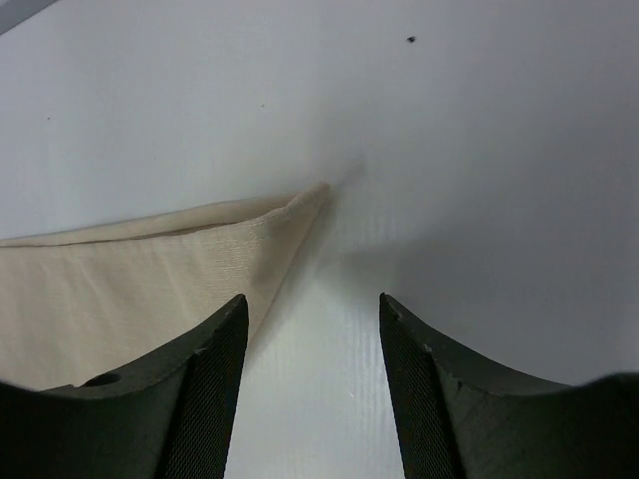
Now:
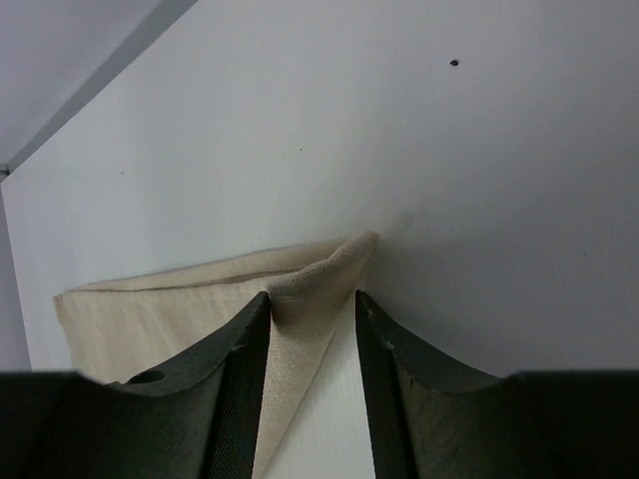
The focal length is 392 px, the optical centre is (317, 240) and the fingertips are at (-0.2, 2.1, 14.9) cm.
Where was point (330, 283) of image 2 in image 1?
[286, 228]
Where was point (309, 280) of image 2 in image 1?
[262, 228]
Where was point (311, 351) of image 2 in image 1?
[264, 296]
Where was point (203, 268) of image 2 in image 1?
[147, 221]
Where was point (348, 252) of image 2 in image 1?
[304, 201]
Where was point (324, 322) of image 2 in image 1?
[279, 267]
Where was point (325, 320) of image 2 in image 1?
[280, 265]
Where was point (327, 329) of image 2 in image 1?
[278, 272]
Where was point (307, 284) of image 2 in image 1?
[260, 232]
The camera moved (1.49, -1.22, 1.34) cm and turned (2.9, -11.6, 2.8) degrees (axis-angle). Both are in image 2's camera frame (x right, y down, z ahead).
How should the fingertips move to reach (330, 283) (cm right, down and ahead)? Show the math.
Match in image 1: (286, 228)
Lens distortion: small
With the camera's turn undone = (286, 228) rotated by (-2.9, 11.6, -2.8) degrees = (366, 247)
Disparity in x = 366 − 330 = 36 px
Pixels from centre = 366 − 317 = 49 px
Depth = (focal length × move right − pixels from centre × move ahead) / disparity = (392 × 1.49 − 49 × 1.34) / 36 = (584.08 − 65.66) / 36 = 518.42 / 36 = 14.4 cm
Right of the camera = (x − centre x) × depth / focal length = (330 − 317) × 14.4 / 392 = 0.5 cm
Down from the camera = (y − centre y) × depth / focal length = (283 − 240) × 14.4 / 392 = 1.6 cm
Offset = (right, down, depth) − fingertips = (0.5, 1.6, 14.4) − (-0.2, 2.1, 14.9) = (0.7, -0.5, -0.5) cm
Would closing now pinch that exact spot? yes
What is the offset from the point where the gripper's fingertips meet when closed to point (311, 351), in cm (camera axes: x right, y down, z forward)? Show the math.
Match in image 1: (264, 296)
Lens distortion: small
With the camera's turn undone = (264, 296) rotated by (-2.9, 11.6, -2.8) degrees = (347, 317)
Disparity in x = 347 − 311 = 36 px
Pixels from centre = 347 − 317 = 30 px
Depth = (focal length × move right − pixels from centre × move ahead) / disparity = (392 × 1.49 − 30 × 1.34) / 36 = (584.08 − 40.2) / 36 = 543.88 / 36 = 15.1 cm
Right of the camera = (x − centre x) × depth / focal length = (311 − 317) × 15.1 / 392 = -0.2 cm
Down from the camera = (y − centre y) × depth / focal length = (351 − 240) × 15.1 / 392 = 4.3 cm
Offset = (right, down, depth) − fingertips = (-0.2, 4.3, 15.1) − (-0.2, 2.1, 14.9) = (0.0, 2.2, 0.2) cm
Would closing now pinch that exact spot? maybe
